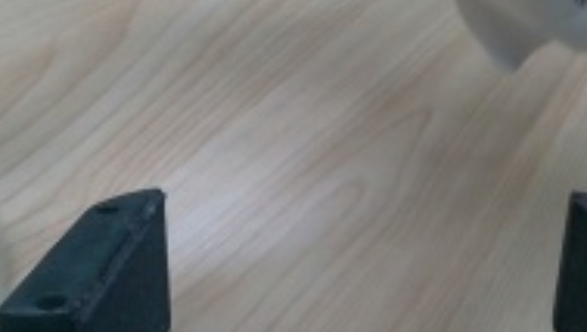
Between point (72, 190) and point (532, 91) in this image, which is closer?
point (72, 190)

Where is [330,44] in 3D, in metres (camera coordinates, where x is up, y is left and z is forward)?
(0.047, -0.015, 0.266)

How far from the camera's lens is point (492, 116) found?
236 millimetres

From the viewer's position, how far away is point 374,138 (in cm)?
22.1

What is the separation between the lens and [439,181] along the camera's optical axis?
0.677 ft

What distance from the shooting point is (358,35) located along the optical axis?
0.896 ft

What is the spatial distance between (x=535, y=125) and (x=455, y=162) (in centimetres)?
4.0

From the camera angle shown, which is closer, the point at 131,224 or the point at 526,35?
the point at 131,224

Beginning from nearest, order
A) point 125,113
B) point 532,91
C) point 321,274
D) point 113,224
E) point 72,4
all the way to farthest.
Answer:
point 113,224
point 321,274
point 125,113
point 532,91
point 72,4

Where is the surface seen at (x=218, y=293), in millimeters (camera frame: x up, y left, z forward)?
(-32, 19, 167)

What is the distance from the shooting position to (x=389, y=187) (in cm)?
20.3

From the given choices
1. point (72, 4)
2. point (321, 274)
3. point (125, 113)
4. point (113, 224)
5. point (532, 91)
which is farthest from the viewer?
point (72, 4)

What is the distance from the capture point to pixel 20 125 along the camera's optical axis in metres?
0.213

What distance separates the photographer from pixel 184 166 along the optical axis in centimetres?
20.3

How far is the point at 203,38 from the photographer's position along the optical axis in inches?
10.36

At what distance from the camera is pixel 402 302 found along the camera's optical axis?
0.169 meters

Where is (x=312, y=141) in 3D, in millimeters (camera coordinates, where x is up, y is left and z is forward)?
(8, -6, 217)

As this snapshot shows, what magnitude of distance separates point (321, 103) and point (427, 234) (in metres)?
0.067

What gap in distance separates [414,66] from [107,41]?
0.116 metres

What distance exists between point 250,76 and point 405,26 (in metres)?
0.077

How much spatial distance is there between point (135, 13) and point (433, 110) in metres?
0.125

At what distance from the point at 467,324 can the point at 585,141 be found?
9.8 centimetres
